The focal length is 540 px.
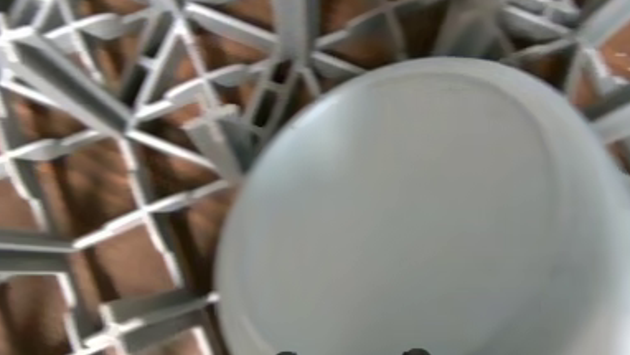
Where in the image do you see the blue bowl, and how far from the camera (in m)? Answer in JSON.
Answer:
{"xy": [441, 256], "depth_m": 0.115}

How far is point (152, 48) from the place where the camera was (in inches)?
8.51

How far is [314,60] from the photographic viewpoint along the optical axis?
0.212 m

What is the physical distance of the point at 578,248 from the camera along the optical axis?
0.345 ft

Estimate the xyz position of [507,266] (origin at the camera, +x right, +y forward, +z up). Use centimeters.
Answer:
(4.0, 10.9, -1.9)

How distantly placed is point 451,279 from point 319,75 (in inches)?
4.88

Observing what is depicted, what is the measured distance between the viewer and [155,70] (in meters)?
0.210

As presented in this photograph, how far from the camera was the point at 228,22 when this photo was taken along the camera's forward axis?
8.41 inches

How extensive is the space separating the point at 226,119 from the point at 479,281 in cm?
6.9

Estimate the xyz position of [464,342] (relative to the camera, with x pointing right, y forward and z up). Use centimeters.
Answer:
(3.1, 10.7, -3.4)

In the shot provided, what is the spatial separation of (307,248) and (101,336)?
10.0cm

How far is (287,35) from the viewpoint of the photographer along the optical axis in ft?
0.617

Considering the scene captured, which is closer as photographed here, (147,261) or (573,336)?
(573,336)

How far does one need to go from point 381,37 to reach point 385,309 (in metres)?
0.131

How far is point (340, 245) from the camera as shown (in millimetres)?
127

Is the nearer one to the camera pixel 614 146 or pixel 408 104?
pixel 408 104

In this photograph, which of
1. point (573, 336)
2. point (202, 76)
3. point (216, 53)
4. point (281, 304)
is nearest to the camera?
point (573, 336)

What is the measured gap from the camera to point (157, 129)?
0.728 feet
